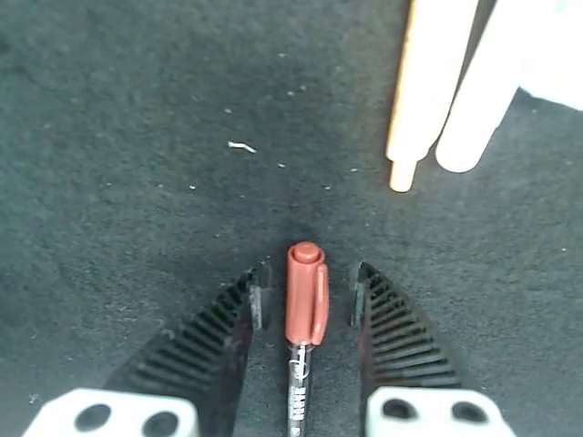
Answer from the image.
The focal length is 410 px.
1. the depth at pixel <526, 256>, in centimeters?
14.5 centimeters.
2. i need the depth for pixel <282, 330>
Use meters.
0.169 meters.
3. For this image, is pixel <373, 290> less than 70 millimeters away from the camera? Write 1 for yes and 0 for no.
0
